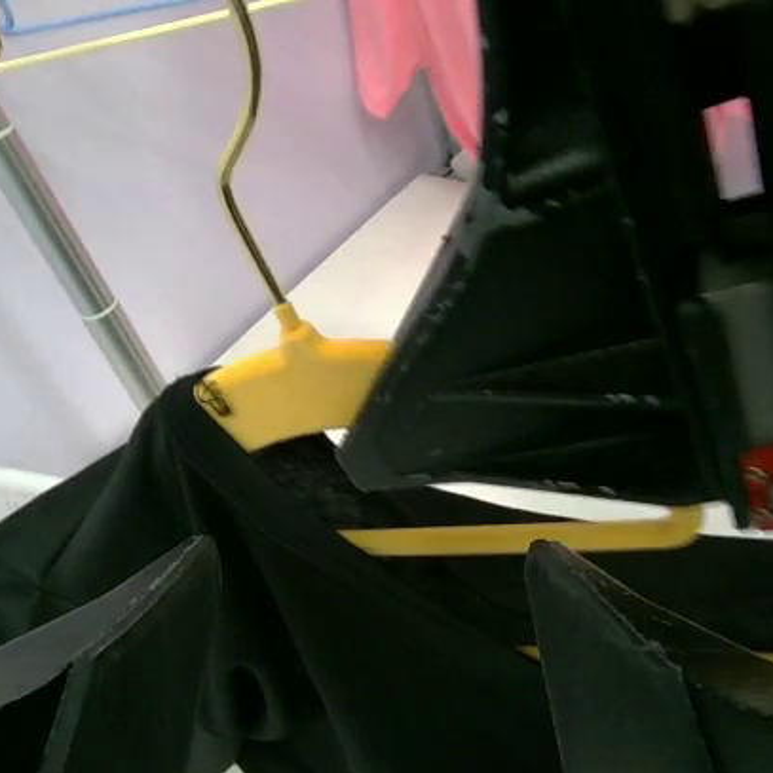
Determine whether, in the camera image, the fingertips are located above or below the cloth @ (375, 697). above
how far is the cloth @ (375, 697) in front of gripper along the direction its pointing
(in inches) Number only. 0.2
